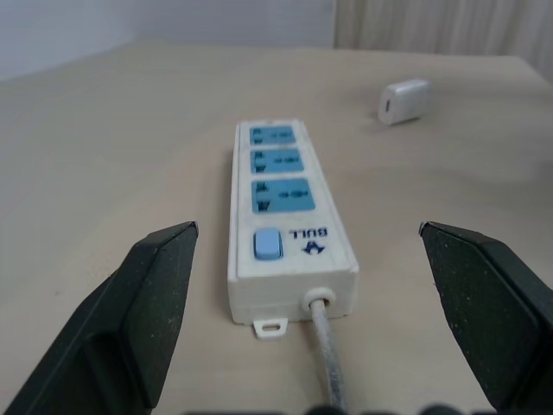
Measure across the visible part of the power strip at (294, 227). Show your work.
True size ≈ 5.3 cm
Opposite edges: (230, 230), (342, 226)
Size in pixels = √((342 − 230)² + (230 − 226)²) = 112 px
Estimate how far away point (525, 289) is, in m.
0.064
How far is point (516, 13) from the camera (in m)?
0.894
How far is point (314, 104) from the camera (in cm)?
41.7
